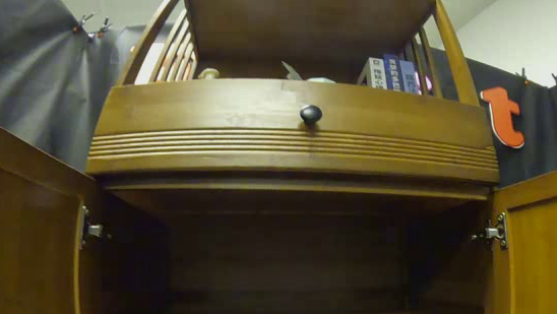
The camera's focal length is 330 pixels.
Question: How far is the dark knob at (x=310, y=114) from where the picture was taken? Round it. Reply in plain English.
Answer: From the viewpoint of this photo, the dark knob at (x=310, y=114) is 0.37 metres away.

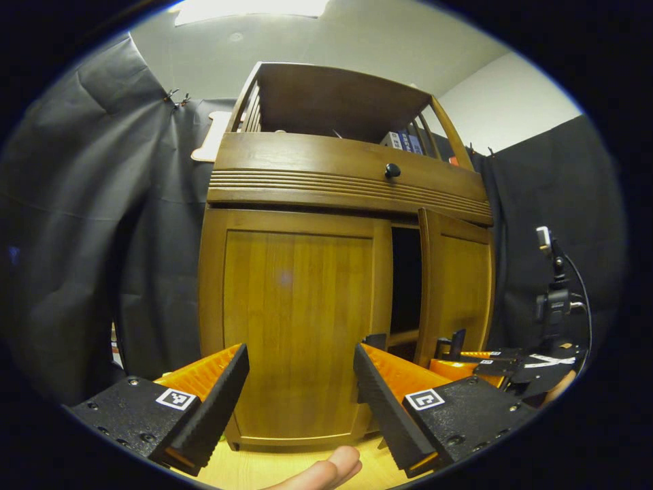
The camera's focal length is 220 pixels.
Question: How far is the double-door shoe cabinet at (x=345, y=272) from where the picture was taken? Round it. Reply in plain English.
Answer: From the viewpoint of this photo, the double-door shoe cabinet at (x=345, y=272) is 0.29 metres away.

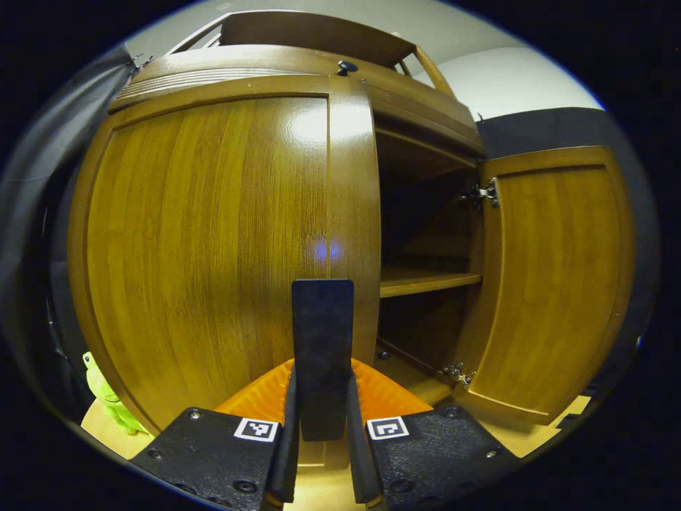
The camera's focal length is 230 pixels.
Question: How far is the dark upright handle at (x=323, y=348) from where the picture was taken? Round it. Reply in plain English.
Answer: From the viewpoint of this photo, the dark upright handle at (x=323, y=348) is 0.11 metres away.

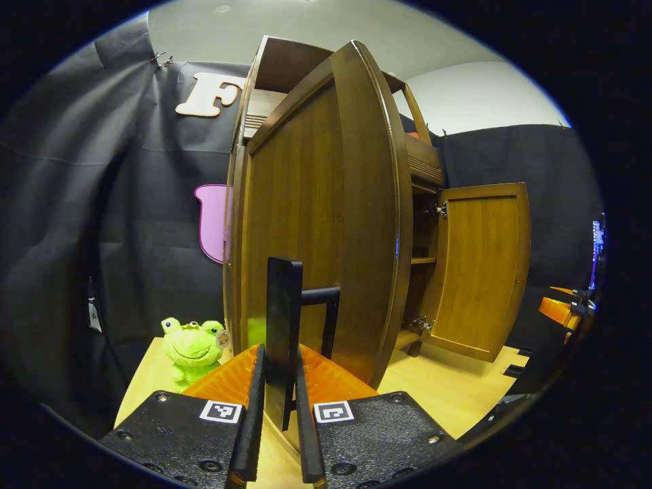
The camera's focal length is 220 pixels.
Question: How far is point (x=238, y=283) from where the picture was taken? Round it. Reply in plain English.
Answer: From the viewpoint of this photo, point (x=238, y=283) is 0.31 metres away.

